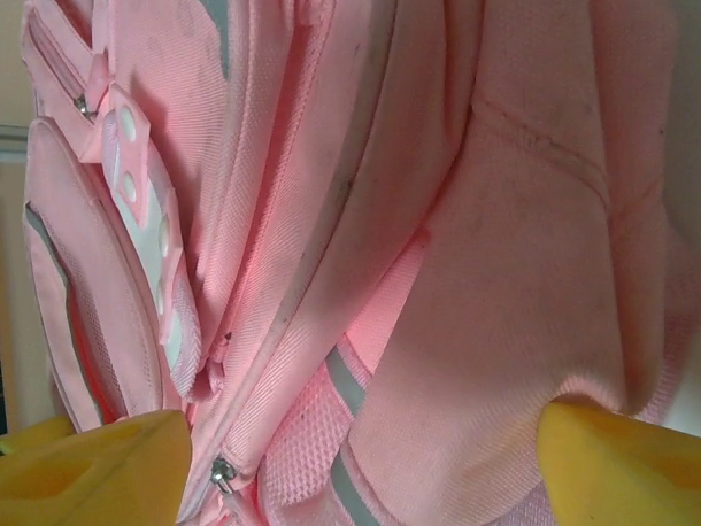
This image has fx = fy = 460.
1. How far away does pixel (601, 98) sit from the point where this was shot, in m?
0.091 meters.
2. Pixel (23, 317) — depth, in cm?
62.5 centimeters.
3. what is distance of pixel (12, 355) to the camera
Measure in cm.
61.2 centimeters.
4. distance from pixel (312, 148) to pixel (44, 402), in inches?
27.6 inches.
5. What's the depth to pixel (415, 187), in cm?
10.2 centimeters.
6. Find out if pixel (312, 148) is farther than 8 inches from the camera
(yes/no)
No.
